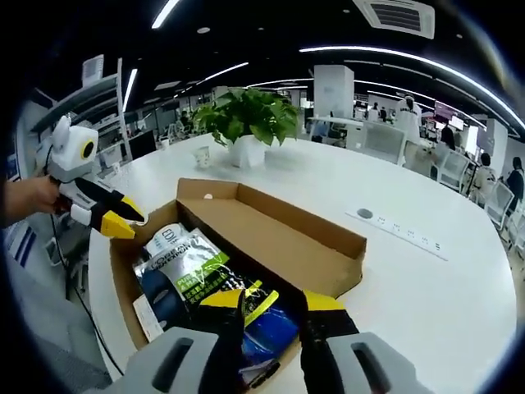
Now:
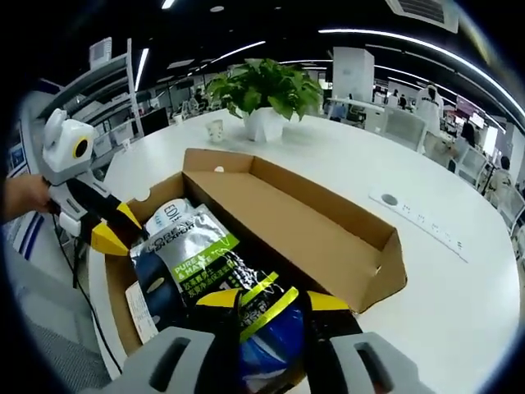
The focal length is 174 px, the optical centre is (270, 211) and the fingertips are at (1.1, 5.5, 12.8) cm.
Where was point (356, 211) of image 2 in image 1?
[330, 227]
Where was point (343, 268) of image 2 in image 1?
[316, 274]
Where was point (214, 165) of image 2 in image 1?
[204, 193]
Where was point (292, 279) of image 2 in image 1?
[274, 285]
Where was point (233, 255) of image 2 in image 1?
[225, 269]
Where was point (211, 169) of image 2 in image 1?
[201, 196]
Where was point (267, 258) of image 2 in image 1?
[254, 270]
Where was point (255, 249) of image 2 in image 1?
[243, 264]
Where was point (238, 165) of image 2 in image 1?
[225, 192]
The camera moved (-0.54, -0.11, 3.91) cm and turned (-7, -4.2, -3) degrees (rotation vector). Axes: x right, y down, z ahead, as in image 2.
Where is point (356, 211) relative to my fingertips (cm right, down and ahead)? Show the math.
Match in image 1: (330, 227)
Lens distortion: too large to triangulate
Depth by eye ≈ 22.7 cm
Right of the camera ≈ 12.3 cm
Down from the camera ≈ -0.1 cm
From the fingertips = (right, down, depth) − fingertips = (12.3, -0.1, 22.7) − (1.1, 5.5, 12.8) = (11.2, -5.6, 9.9) cm
Between the fingers? no
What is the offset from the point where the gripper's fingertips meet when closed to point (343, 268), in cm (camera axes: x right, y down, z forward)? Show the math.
Match in image 1: (316, 274)
Lens distortion: too large to triangulate
Depth by eye ≈ 13.9 cm
Right of the camera ≈ 6.4 cm
Down from the camera ≈ 5.0 cm
From the fingertips = (right, down, depth) − fingertips = (6.4, 5.0, 13.9) − (1.1, 5.5, 12.8) = (5.3, -0.5, 1.1) cm
Between the fingers? no
